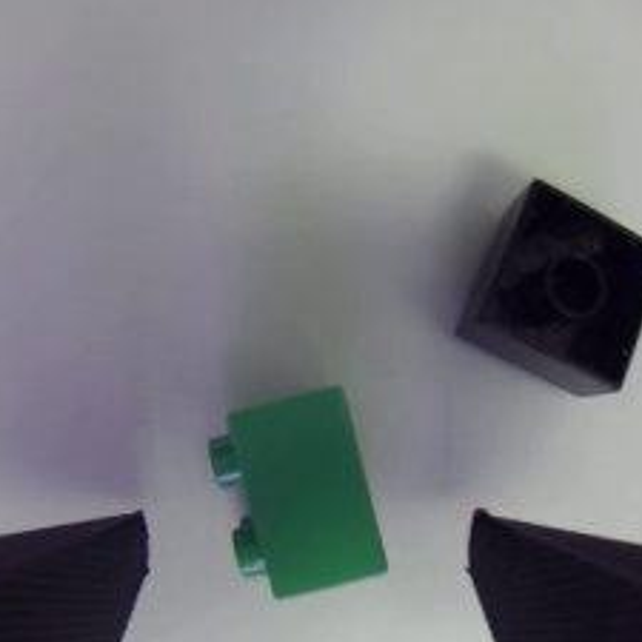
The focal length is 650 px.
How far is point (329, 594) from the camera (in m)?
0.13
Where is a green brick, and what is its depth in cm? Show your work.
Position in the image: (306, 535)
Opposite edges: (271, 402), (318, 587)
Apparent size = √((318 − 271)² + (587 − 402)²) = 191 px
Actual size ≈ 3.1 cm
Distance from the camera = focal length × actual size ÷ apparent size = 650 × 3.1 ÷ 191 = 10.5 cm
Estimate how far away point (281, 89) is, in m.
0.14
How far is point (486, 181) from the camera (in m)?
0.14
